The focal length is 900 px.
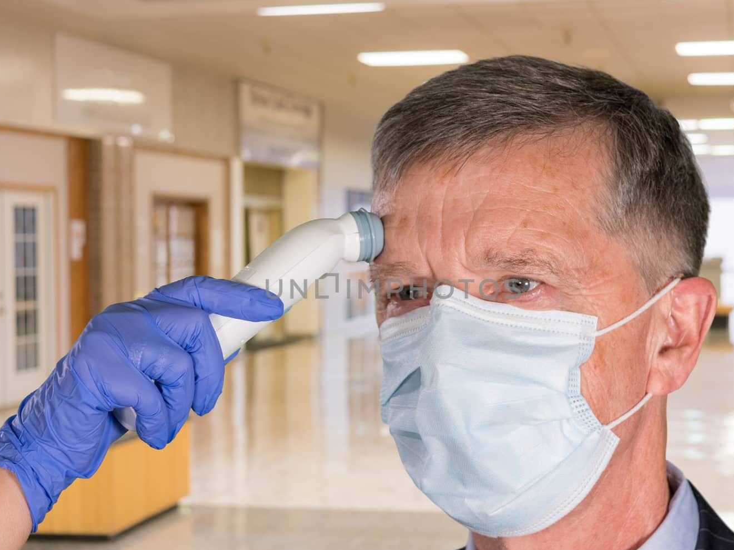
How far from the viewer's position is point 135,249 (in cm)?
1117

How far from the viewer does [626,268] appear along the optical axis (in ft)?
4.49

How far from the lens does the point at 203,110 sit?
12264 millimetres

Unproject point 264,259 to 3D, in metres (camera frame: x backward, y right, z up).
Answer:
(-1.22, -0.14, 0.02)

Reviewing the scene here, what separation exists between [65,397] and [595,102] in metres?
0.86

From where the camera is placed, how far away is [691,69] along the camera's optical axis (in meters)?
11.8

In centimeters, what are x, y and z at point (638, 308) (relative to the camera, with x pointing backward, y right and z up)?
(-138, 42, -5)

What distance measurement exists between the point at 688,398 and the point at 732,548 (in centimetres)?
795

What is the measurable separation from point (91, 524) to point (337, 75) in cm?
883

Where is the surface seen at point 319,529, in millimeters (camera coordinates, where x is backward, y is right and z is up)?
(-4929, -259, -1401)

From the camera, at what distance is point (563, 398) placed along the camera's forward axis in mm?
1347

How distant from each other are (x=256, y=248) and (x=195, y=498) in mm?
9519

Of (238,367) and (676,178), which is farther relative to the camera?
(238,367)

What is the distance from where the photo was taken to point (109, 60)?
1029 centimetres

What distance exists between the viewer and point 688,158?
1.43 metres

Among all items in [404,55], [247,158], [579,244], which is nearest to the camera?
[579,244]

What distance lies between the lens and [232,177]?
1318 cm

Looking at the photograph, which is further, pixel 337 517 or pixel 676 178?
pixel 337 517

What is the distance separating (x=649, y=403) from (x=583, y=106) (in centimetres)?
48

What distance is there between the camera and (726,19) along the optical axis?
9.02 meters

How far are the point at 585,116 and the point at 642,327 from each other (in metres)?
0.34

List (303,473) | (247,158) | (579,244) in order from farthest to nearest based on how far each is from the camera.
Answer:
1. (247,158)
2. (303,473)
3. (579,244)
